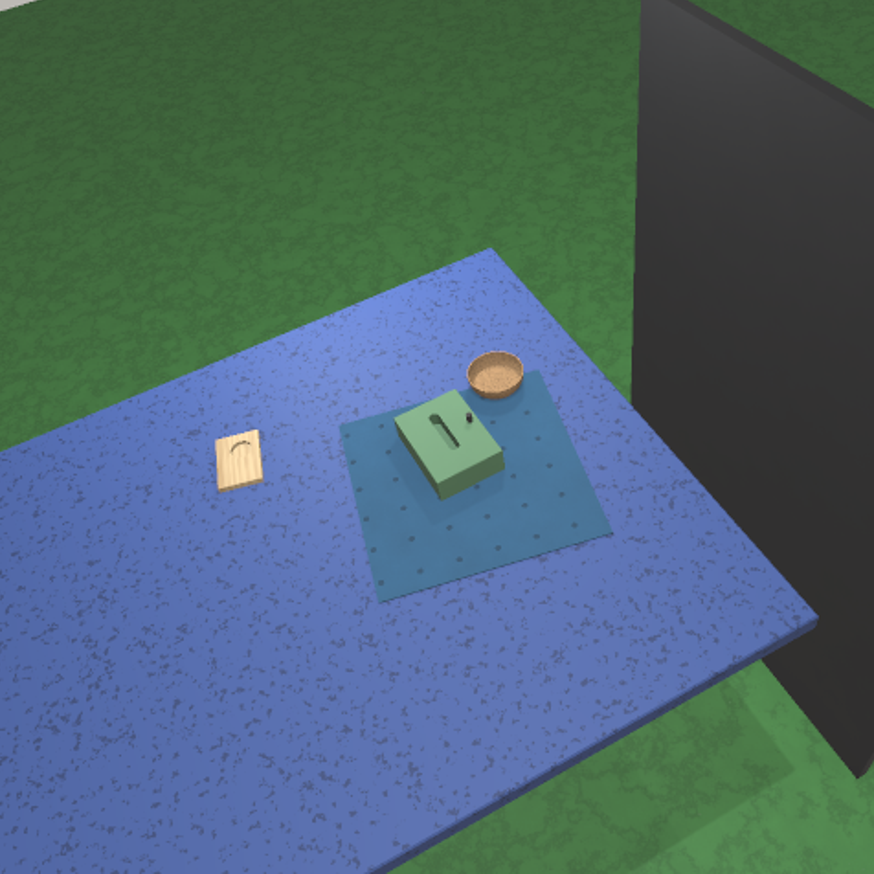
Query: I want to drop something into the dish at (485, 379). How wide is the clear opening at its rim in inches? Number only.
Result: 2.8
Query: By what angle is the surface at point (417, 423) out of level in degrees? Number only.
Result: 0
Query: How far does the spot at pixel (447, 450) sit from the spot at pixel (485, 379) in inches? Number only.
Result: 6.0
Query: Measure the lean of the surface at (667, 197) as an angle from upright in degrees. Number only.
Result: 0
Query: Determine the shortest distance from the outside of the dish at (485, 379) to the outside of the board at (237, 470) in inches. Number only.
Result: 11.3
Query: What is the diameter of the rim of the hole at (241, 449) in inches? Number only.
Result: 1.1
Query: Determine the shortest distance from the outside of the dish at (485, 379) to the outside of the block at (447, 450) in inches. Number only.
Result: 1.0
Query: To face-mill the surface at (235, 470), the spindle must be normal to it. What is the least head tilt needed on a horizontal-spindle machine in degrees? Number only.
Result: 90
